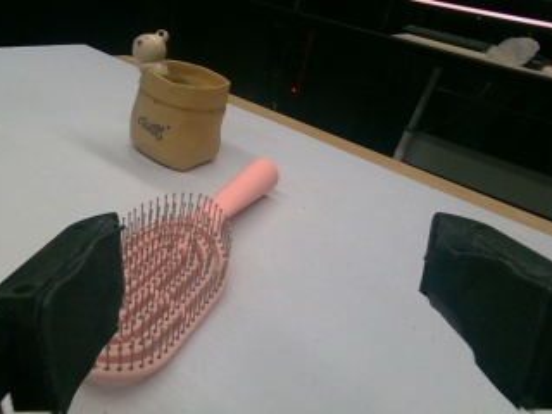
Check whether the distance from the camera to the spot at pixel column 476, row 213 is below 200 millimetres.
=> No
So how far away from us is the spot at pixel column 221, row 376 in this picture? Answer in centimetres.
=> Around 17.3 centimetres
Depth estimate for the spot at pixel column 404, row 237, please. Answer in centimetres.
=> Around 32.2 centimetres
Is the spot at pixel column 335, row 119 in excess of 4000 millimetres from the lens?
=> No
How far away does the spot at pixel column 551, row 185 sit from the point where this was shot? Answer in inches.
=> Around 60.8 inches
